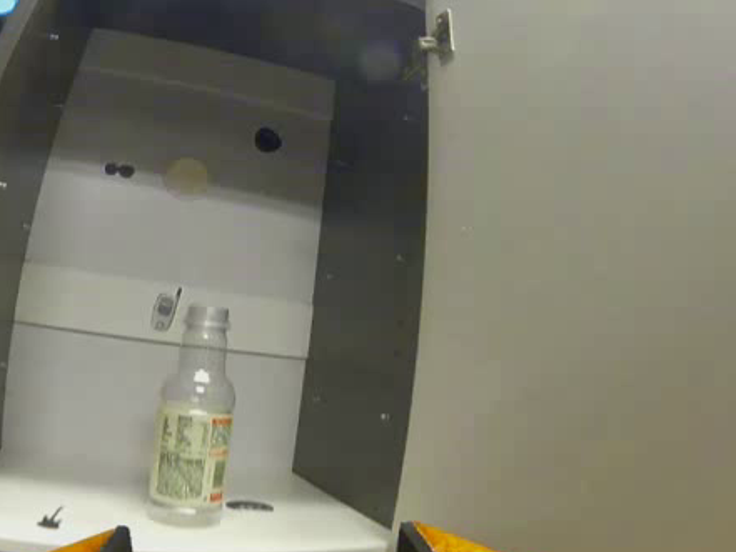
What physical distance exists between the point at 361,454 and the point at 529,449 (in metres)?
0.22

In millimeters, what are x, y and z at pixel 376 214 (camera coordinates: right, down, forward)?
(9, -69, 528)

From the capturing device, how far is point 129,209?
559 mm

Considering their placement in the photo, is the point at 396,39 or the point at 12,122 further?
the point at 396,39

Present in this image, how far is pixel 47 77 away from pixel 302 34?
0.29 m

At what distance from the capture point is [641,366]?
247 mm

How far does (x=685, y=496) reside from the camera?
0.20 meters

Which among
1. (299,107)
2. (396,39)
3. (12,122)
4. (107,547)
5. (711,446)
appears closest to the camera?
(107,547)

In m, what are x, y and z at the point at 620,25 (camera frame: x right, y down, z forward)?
(0.164, -0.175, 0.275)

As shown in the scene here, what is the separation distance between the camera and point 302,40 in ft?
1.88

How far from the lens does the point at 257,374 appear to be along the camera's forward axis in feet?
2.03

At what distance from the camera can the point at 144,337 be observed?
0.56 m

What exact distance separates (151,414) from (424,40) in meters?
0.54

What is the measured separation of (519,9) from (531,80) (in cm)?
8.0

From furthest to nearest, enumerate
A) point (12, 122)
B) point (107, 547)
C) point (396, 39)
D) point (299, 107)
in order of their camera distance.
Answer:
point (299, 107) > point (396, 39) > point (12, 122) > point (107, 547)

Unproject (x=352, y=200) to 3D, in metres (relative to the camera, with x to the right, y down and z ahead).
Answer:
(-0.015, -0.094, 0.586)

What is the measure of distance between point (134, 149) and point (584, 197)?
49.4 centimetres

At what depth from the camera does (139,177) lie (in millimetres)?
566

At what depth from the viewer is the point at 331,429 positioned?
1.786 ft

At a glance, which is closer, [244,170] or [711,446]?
[711,446]

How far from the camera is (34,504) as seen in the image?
0.33 meters

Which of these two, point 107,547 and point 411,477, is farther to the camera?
point 411,477

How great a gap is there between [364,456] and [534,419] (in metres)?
0.22
